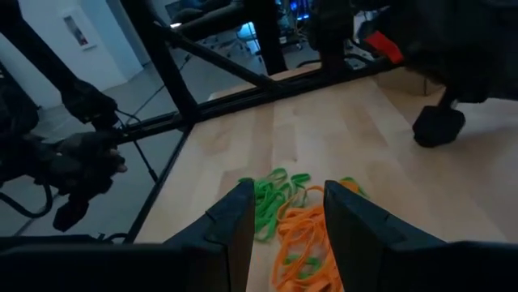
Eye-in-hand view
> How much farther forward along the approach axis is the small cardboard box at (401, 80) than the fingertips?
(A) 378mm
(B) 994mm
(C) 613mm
(A) 378mm
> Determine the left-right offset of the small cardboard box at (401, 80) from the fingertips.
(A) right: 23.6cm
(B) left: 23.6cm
(A) right: 23.6cm
